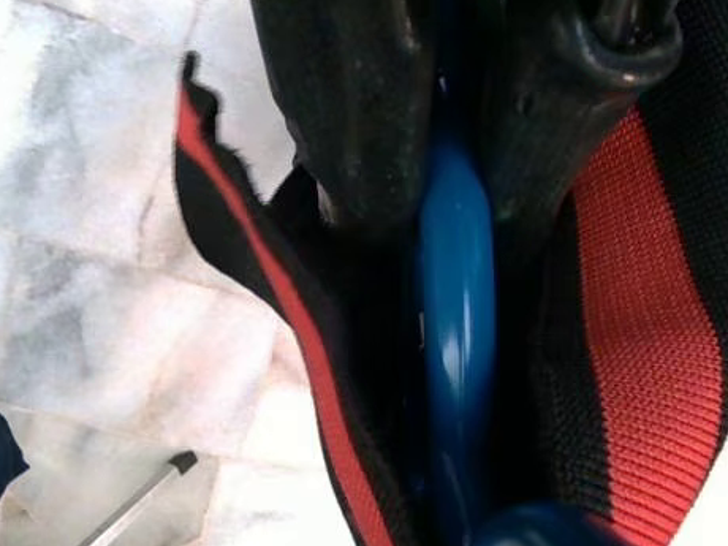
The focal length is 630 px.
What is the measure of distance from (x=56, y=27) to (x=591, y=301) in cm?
83.2

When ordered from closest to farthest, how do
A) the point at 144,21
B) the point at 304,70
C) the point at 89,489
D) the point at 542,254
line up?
1. the point at 304,70
2. the point at 542,254
3. the point at 144,21
4. the point at 89,489

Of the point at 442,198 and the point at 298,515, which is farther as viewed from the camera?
the point at 298,515

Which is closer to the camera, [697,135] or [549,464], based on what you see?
[549,464]

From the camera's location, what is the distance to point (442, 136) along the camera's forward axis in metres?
0.070

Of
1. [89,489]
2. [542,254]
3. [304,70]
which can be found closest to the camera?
[304,70]

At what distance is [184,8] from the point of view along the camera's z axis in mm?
757

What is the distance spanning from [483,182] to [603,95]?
0.017m

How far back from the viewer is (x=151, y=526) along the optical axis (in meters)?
1.007

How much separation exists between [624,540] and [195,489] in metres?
1.025

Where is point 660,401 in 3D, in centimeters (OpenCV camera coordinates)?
(3.7, 1.6, 7.6)

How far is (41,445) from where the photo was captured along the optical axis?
37.38 inches

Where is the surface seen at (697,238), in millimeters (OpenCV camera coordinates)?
(47, -5, 86)

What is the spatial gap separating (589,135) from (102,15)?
2.671 ft

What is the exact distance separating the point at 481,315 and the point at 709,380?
34 mm

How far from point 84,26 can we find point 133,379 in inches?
18.29

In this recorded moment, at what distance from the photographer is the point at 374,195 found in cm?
6.9

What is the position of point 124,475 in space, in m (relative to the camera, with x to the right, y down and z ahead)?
(-0.367, 0.311, 0.972)

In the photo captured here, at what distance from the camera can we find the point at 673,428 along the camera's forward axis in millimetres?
75

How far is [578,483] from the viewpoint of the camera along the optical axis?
0.069 m

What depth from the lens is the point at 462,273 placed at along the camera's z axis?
2.79 inches

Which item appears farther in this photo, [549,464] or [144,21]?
[144,21]

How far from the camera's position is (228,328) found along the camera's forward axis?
895mm
